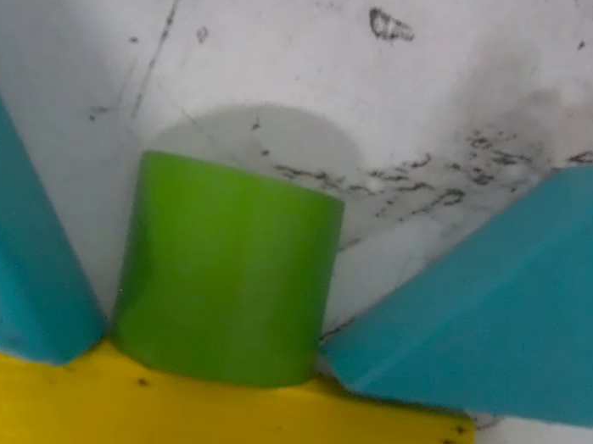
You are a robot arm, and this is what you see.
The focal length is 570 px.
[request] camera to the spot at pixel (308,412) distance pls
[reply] around 3.5 inches
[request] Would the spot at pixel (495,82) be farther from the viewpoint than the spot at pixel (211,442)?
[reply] yep
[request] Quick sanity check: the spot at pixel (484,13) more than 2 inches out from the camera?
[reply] yep
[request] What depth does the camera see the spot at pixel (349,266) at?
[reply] around 4.2 inches
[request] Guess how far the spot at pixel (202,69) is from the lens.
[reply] around 4.1 inches
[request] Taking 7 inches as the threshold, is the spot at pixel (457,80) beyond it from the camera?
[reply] nope
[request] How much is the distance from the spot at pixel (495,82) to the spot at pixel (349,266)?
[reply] around 1.7 inches
